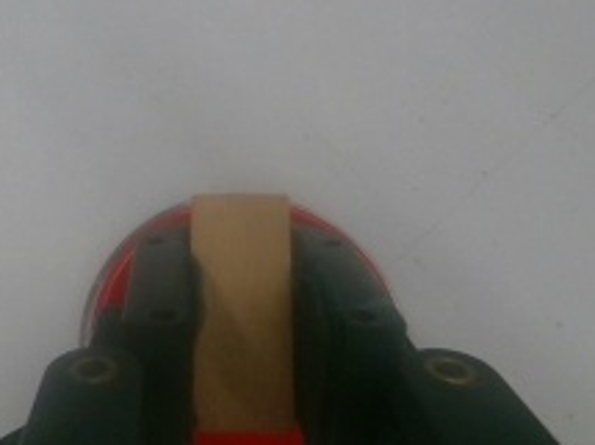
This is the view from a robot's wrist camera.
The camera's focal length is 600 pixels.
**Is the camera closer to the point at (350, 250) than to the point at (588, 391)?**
Yep.

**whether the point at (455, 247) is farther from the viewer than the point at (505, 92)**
Nope.

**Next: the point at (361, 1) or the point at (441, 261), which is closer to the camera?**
The point at (441, 261).

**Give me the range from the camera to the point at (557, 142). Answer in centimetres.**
20.7 centimeters.

